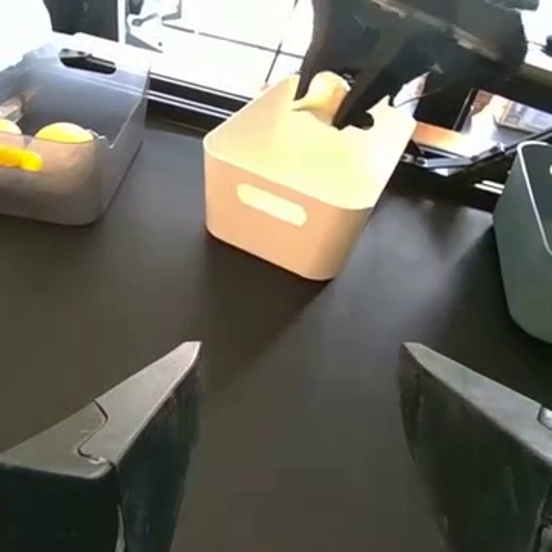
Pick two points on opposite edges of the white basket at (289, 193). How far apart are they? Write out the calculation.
True size: about 14.5 cm
Edge pixels: (250, 251), (338, 76)
Size in pixels = sqrt((338 - 250)^2 + (251 - 76)^2) = 196 px
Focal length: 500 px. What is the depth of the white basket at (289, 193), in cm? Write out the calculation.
Depth = focal length * true size / size in pixels = 500 * 14.5 / 196 = 37.0 cm
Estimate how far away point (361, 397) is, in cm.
32.8
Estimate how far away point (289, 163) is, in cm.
49.6
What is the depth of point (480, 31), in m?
0.286
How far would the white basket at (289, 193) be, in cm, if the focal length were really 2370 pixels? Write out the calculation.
Depth = focal length * true size / size in pixels = 2370 * 14.5 / 196 = 175.3 cm
